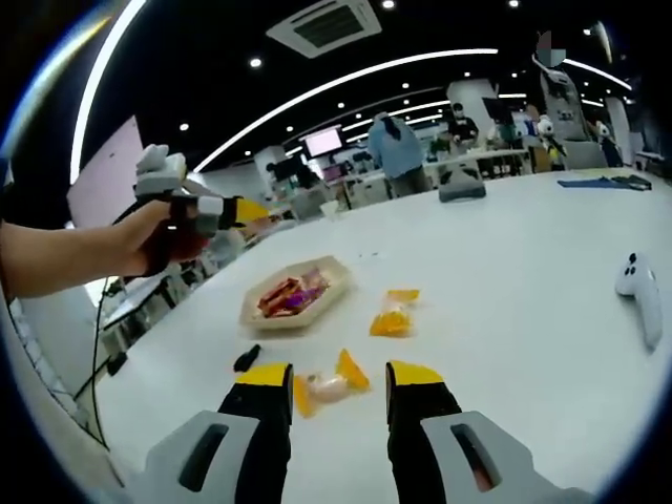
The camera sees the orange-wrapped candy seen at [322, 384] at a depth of 18.1 cm.
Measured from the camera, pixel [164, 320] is 56.0 cm away.
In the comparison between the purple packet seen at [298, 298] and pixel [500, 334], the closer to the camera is pixel [500, 334].
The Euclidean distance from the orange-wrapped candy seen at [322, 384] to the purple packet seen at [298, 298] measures 17.7 cm.
